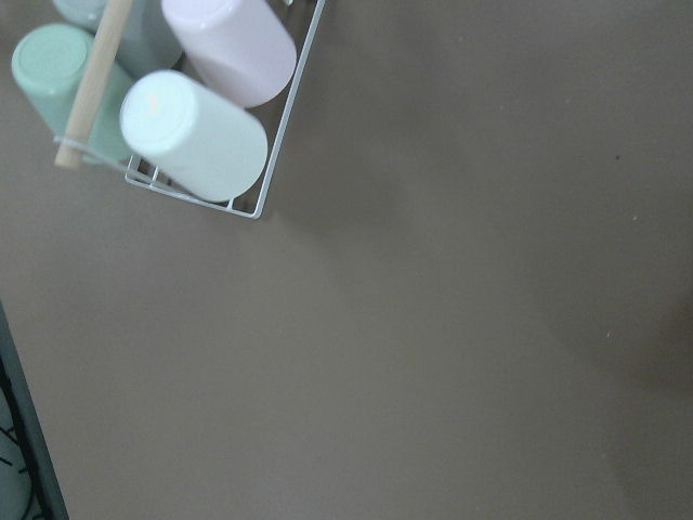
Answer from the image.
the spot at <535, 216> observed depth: 429 mm.
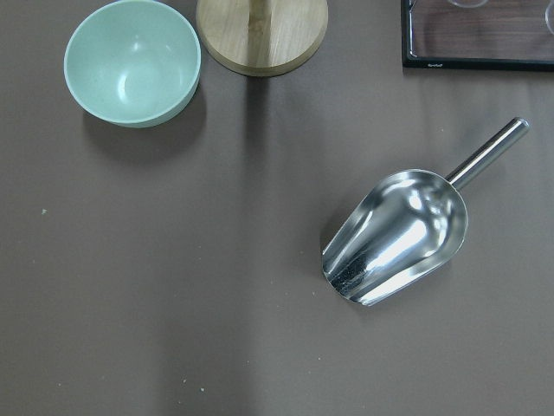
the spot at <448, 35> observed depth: 455 mm.
